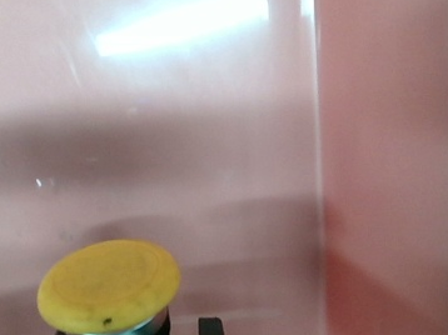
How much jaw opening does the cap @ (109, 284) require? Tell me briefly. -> About 41 millimetres.
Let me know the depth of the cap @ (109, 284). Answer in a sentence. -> I'd say 136 millimetres.
